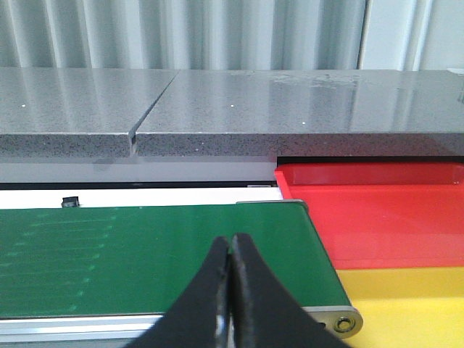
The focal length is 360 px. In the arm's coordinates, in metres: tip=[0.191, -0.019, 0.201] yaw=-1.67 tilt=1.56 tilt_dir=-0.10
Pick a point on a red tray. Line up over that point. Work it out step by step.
Red tray: at (382, 215)
Where the gripper would land: below the picture
Error right in the picture ≈ 0.200 m
Error up in the picture ≈ 0.340 m
Picture right, in the arm's axes = (cos(yaw), sin(yaw)) = (cos(-1.67), sin(-1.67)) = (-0.099, -0.995)
Picture up, in the arm's axes = (-sin(yaw), cos(yaw)) = (0.995, -0.099)
Move = error right × picture right + error up × picture up = 0.200 × (-0.099, -0.995) + 0.340 × (0.995, -0.099) = (0.319, -0.233) m
Target = tip + move = (0.191, -0.019) + (0.319, -0.233) = (0.510, -0.252) m
Length of the move = √(0.319² + (-0.233)²) = 0.395 m
Lined up to begin with (within 0.02 m)? 0.395 ≥ 0.02, so no
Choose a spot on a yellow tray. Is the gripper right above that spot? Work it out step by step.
Yellow tray: at (411, 307)
Where the gripper would land: below the picture
Error right in the picture ≈ 0.166 m
Error up in the picture ≈ 0.175 m
Picture right, in the arm's axes = (cos(yaw), sin(yaw)) = (cos(-1.67), sin(-1.67)) = (-0.099, -0.995)
Picture up, in the arm's axes = (-sin(yaw), cos(yaw)) = (0.995, -0.099)
Move = error right × picture right + error up × picture up = 0.166 × (-0.099, -0.995) + 0.175 × (0.995, -0.099) = (0.158, -0.182) m
Target = tip + move = (0.191, -0.019) + (0.158, -0.182) = (0.349, -0.201) m
Length of the move = √(0.158² + (-0.182)²) = 0.241 m
Lined up (within 0.02 m)? 0.241 ≥ 0.02, so no
